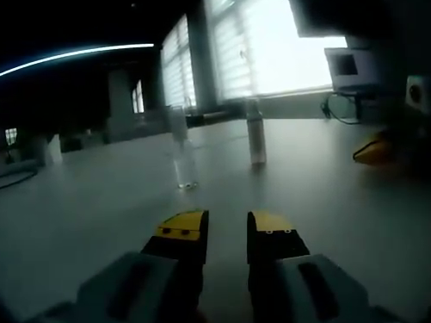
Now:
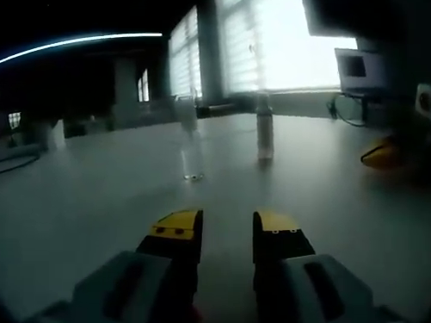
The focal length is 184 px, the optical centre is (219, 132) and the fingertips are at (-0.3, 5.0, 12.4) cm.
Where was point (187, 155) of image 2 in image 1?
[179, 165]
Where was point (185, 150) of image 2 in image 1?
[177, 160]
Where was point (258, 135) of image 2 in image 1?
[250, 140]
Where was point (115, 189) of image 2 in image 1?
[112, 200]
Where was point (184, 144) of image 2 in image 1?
[176, 154]
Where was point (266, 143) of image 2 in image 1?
[258, 148]
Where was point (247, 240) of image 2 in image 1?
[242, 242]
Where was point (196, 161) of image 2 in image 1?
[189, 170]
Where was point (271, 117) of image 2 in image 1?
[262, 122]
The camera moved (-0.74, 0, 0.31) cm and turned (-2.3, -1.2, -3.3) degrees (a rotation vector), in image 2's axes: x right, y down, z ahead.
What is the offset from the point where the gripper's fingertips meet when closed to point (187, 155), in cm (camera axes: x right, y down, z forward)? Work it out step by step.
Same point in image 1: (179, 165)
Lens distortion: small
Without the rotation = (179, 165) rotated by (2.3, 1.2, 3.3) degrees = (182, 155)
Shift in x = 182 - 187 = -5 px, too small to triangulate
Depth by eye ~ 26.2 cm
Right of the camera = (x - centre x) * depth / focal length = (187 - 219) * 26.2 / 184 = -4.6 cm
Down from the camera = (y - centre y) * depth / focal length = (155 - 132) * 26.2 / 184 = 3.3 cm
From the fingertips = (right, down, depth) - fingertips = (-4.6, 3.3, 26.2) - (-0.3, 5.0, 12.4) = (-4.3, -1.7, 13.8) cm
If I closed now, would that point be between the fingertips? no
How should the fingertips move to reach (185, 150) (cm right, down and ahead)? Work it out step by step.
Same point in image 1: (177, 160)
Lens distortion: small
Without the rotation = (177, 160) rotated by (2.3, 1.2, 3.3) degrees = (180, 150)
Shift in x = 180 - 185 = -5 px, too small to triangulate
Depth by eye ~ 26.2 cm
Right of the camera = (x - centre x) * depth / focal length = (185 - 219) * 26.2 / 184 = -4.8 cm
Down from the camera = (y - centre y) * depth / focal length = (150 - 132) * 26.2 / 184 = 2.6 cm
From the fingertips = (right, down, depth) - fingertips = (-4.8, 2.6, 26.2) - (-0.3, 5.0, 12.4) = (-4.5, -2.4, 13.8) cm
If I closed now, would that point be between the fingertips? no
